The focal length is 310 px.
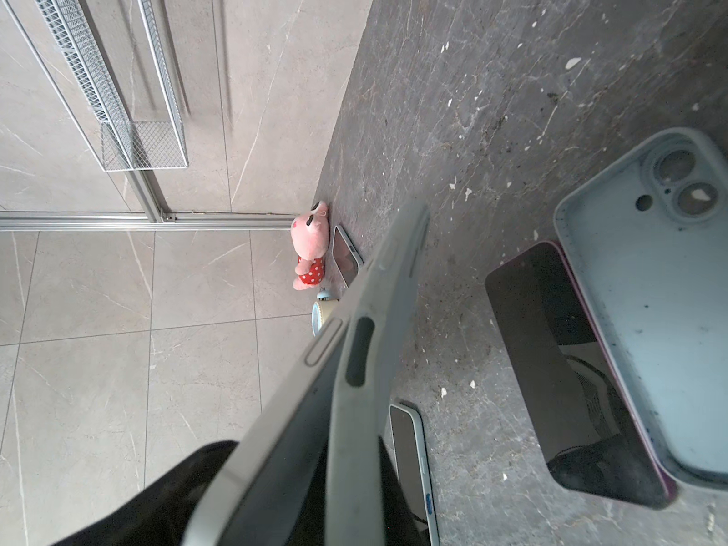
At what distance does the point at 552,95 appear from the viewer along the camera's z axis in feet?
0.683

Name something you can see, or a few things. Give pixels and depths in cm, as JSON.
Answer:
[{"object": "empty case", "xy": [694, 307], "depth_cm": 15.0}, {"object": "pink phone", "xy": [561, 360], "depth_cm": 20.7}]

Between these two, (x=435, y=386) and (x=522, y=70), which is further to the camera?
(x=435, y=386)

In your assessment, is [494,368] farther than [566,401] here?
Yes

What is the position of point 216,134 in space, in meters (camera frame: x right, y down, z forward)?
(-0.316, -0.275, 0.642)

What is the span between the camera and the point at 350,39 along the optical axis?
520 mm

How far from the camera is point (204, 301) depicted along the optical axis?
820mm

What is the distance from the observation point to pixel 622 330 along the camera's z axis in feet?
0.583

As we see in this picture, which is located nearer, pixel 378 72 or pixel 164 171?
pixel 378 72

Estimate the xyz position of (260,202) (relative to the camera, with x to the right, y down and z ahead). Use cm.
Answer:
(-30.3, -19.2, 88.2)

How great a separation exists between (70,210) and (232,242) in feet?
1.271

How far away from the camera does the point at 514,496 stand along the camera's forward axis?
0.255 metres

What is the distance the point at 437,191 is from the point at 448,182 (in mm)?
19

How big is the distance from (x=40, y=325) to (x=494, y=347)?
957mm

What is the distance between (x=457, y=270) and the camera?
1.006ft

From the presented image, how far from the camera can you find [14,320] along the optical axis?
0.669 m

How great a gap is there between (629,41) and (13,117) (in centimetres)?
84.7

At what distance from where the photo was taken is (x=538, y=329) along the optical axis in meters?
0.220
